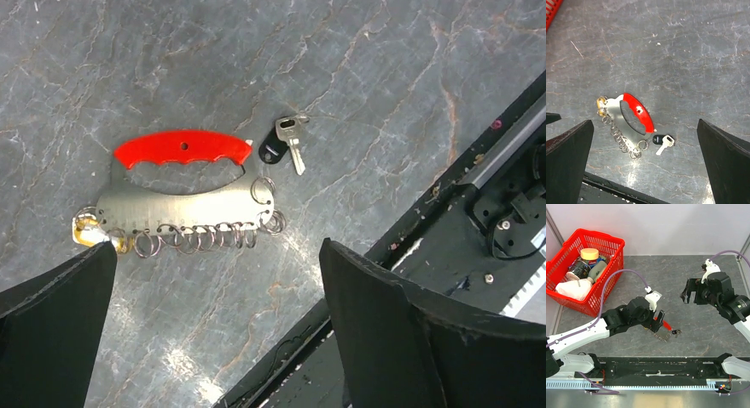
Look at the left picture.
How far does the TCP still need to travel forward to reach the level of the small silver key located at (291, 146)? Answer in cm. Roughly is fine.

Approx. 17 centimeters.

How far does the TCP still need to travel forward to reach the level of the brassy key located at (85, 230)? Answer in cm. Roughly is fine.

Approx. 10 centimeters.

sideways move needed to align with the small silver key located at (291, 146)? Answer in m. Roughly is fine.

Right by 0.07 meters.

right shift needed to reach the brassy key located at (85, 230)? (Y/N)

N.

